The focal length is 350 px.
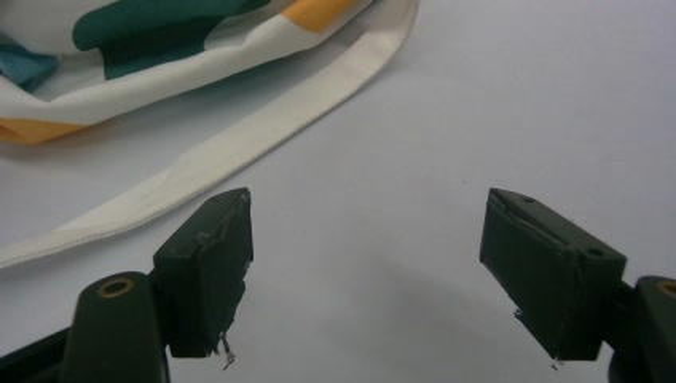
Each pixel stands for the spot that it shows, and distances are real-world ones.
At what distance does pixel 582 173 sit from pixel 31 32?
0.856 feet

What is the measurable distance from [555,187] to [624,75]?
90 millimetres

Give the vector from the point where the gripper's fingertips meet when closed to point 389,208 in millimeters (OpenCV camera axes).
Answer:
(14, 1, 38)

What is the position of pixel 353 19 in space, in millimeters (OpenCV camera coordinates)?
(9, -98, 197)

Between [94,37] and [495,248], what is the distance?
19.6cm

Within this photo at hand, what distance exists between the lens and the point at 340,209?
149mm

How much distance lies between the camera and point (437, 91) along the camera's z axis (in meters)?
0.18

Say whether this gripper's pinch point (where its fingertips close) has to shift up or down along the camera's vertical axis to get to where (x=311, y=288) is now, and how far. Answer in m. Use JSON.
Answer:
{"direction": "down", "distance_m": 0.031}

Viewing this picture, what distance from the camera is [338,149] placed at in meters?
0.16

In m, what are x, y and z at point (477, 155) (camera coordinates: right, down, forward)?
(0.066, -0.017, 0.163)

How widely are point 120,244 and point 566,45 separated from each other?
0.25 meters

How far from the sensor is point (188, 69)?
0.503ft

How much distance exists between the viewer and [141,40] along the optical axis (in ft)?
0.57

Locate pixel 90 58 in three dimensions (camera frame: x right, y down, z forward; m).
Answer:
(-0.125, -0.067, 0.174)

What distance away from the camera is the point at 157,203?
14.6 centimetres

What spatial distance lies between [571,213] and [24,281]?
227mm

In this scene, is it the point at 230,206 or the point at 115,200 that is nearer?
the point at 230,206

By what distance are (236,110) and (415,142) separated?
8.8 centimetres

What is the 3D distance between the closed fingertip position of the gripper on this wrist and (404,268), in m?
0.04

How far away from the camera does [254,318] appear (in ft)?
0.42

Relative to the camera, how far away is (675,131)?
173 mm

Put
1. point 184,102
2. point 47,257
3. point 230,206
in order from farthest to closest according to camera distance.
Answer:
point 184,102 → point 47,257 → point 230,206

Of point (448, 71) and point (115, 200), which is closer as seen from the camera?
point (115, 200)

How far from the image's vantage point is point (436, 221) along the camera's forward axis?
5.83 inches

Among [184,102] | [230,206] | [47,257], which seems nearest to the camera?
[230,206]

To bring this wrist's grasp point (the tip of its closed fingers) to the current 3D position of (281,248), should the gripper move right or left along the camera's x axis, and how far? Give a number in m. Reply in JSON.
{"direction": "left", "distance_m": 0.032}
